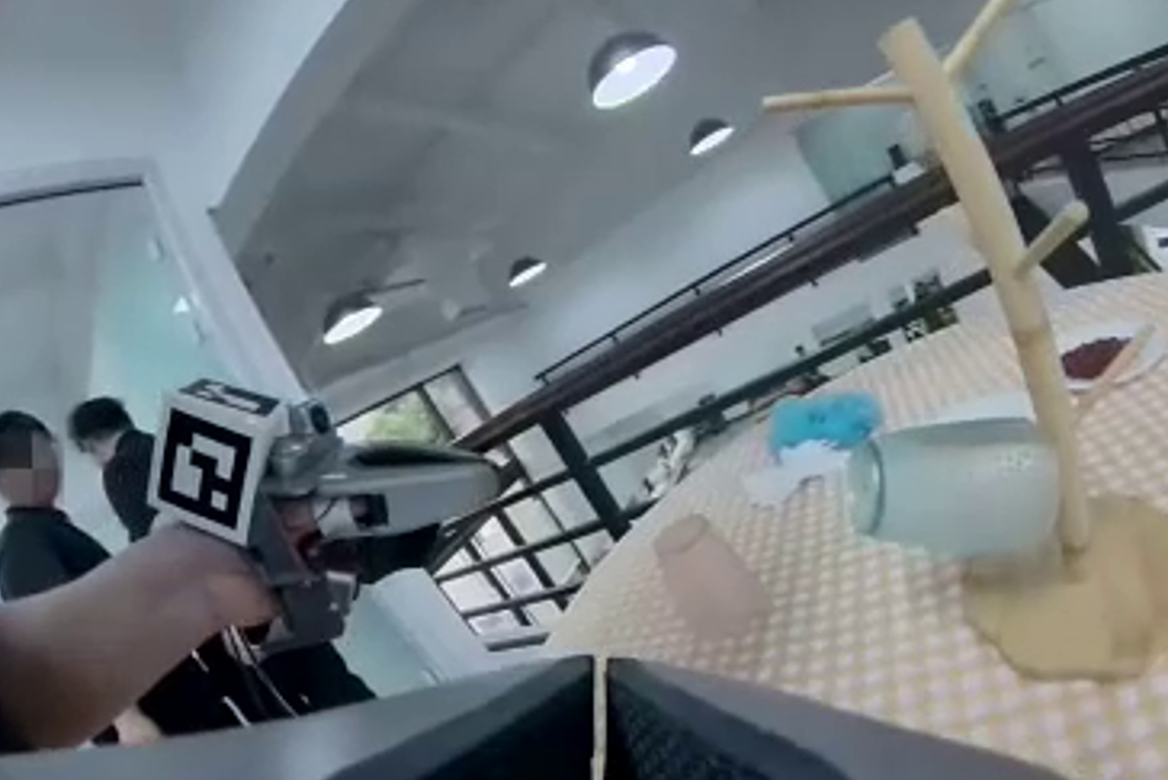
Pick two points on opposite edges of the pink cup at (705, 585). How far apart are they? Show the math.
Actual size ≈ 7.6 cm
Edges: (677, 610), (740, 555)
Size in the image = √((740 - 677)² + (610 - 555)²) = 84 px
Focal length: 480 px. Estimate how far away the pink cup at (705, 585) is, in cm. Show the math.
Distance = focal length × actual size / size in the image = 480 × 7.6 / 84 = 43.4 cm
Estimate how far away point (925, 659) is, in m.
0.27
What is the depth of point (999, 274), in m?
0.19
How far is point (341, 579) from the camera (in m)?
0.26
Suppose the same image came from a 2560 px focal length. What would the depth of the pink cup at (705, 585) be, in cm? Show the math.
Distance = focal length × actual size / size in the image = 2560 × 7.6 / 84 = 231.6 cm
